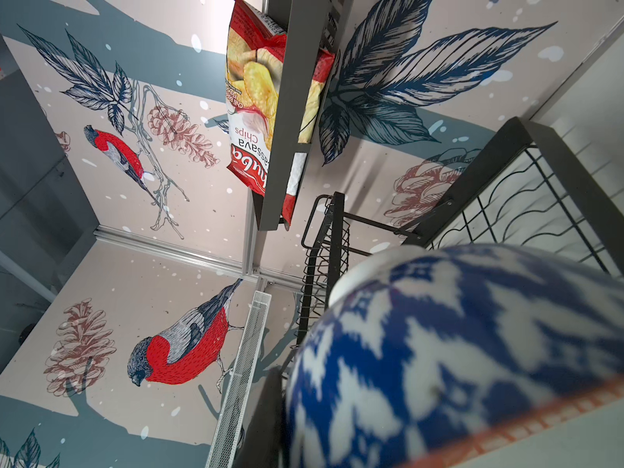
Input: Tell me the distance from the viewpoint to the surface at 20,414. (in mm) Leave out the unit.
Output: 579
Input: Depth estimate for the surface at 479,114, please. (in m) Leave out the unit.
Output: 0.465
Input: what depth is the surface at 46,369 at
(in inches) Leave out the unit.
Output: 25.0
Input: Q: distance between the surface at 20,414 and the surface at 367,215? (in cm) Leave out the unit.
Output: 96.0
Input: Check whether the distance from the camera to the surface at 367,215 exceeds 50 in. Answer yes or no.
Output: no
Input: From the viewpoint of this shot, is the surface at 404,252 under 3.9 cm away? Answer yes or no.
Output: no
